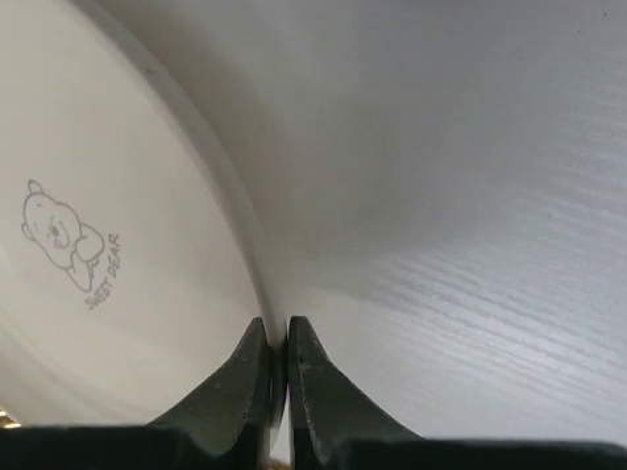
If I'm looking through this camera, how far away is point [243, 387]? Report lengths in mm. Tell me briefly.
The camera sees point [243, 387] at a depth of 91 mm.
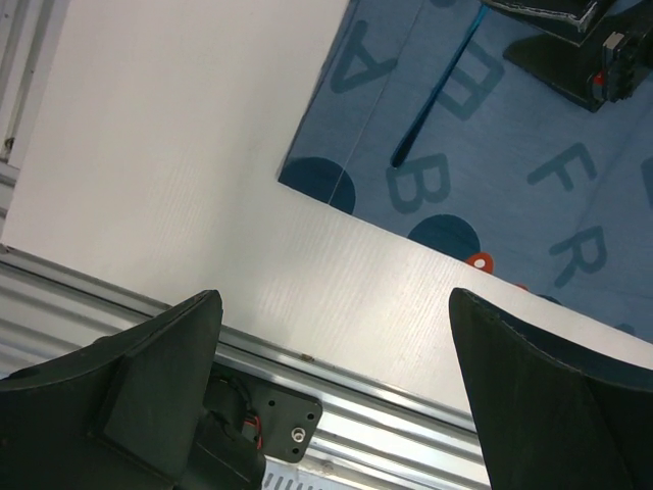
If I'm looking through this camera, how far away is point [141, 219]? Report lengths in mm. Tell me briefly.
The camera sees point [141, 219] at a depth of 351 mm.
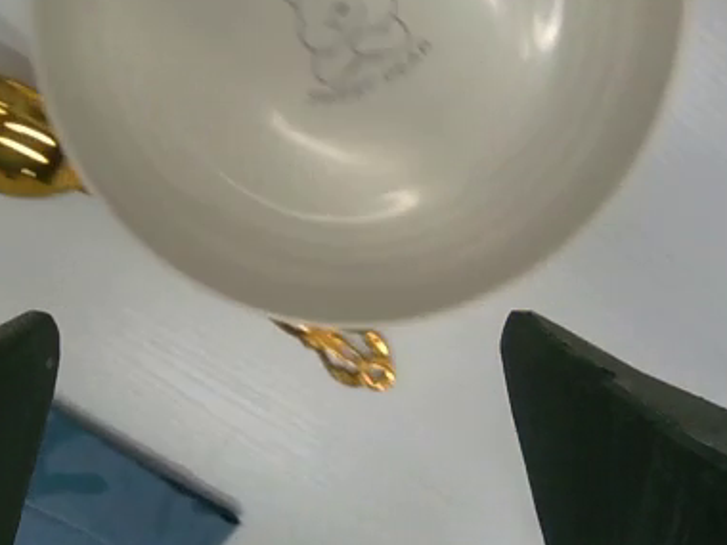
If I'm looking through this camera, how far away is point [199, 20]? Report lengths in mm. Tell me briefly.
The camera sees point [199, 20] at a depth of 241 mm.
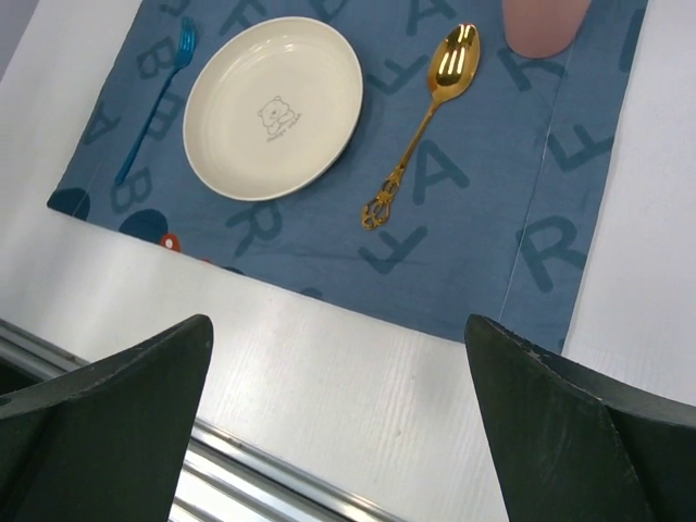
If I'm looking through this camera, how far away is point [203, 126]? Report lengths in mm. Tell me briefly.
The camera sees point [203, 126] at a depth of 456 mm.
